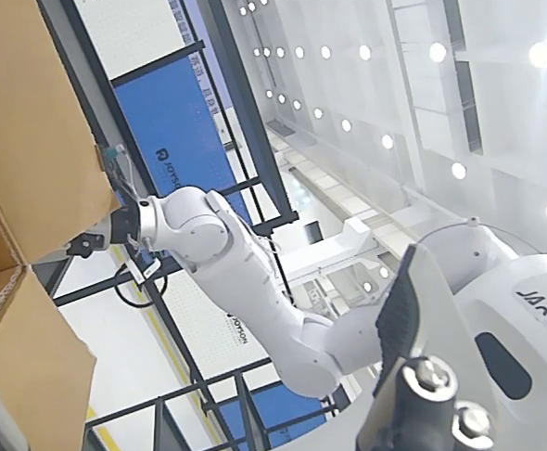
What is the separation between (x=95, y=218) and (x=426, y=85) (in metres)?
5.765

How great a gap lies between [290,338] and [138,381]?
2350mm

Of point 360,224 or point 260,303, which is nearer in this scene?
point 260,303

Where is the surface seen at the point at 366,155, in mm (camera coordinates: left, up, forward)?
(-1315, 1004, 6730)

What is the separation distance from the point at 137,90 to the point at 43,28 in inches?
106.72

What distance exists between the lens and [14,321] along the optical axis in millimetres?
309

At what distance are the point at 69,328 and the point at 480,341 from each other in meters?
0.369

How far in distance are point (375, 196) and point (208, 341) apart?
3824 mm

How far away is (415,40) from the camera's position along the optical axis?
5.436 meters

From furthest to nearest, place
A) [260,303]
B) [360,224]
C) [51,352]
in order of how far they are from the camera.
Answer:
[360,224]
[260,303]
[51,352]

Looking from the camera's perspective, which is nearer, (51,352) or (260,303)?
(51,352)

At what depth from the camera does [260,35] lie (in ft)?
21.298

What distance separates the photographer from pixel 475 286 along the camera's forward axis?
46.0 cm

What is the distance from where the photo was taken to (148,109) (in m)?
2.961

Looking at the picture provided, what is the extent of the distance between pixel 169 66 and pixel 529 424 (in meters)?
2.963

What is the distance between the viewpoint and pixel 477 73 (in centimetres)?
513.3

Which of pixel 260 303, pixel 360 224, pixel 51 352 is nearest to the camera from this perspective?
pixel 51 352

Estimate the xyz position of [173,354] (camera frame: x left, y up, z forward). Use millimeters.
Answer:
(810, -1057, 3562)

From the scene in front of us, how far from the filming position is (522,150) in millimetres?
5169

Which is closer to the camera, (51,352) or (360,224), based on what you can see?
(51,352)

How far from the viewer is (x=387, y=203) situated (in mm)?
6585

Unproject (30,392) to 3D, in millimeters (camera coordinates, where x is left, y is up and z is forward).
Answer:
(173, -121, 291)

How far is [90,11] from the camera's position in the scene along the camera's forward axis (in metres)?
2.672
